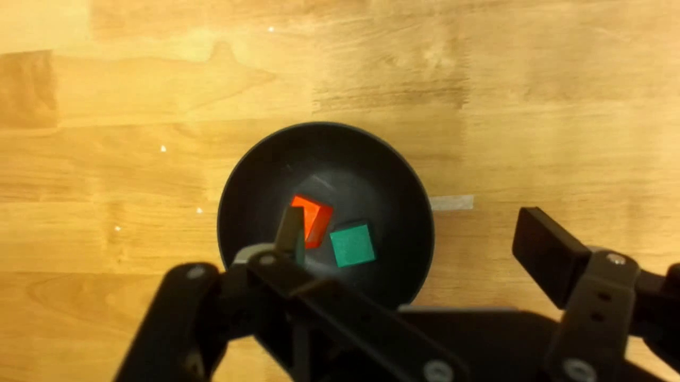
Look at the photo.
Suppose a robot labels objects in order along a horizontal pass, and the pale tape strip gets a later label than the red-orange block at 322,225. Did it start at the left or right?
Left
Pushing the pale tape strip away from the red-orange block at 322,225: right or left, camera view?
Right
